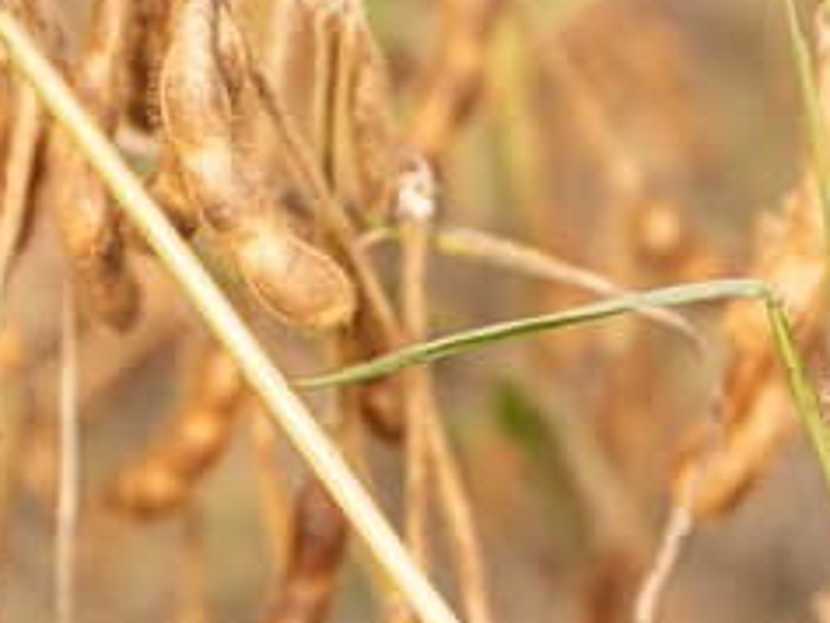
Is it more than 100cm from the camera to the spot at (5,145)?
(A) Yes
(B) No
B
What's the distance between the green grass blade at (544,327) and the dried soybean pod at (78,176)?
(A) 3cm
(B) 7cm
B
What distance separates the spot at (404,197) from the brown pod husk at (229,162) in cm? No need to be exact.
5cm
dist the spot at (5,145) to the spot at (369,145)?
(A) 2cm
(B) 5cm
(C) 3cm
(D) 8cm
B
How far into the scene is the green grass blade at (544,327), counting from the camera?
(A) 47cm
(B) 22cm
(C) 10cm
A
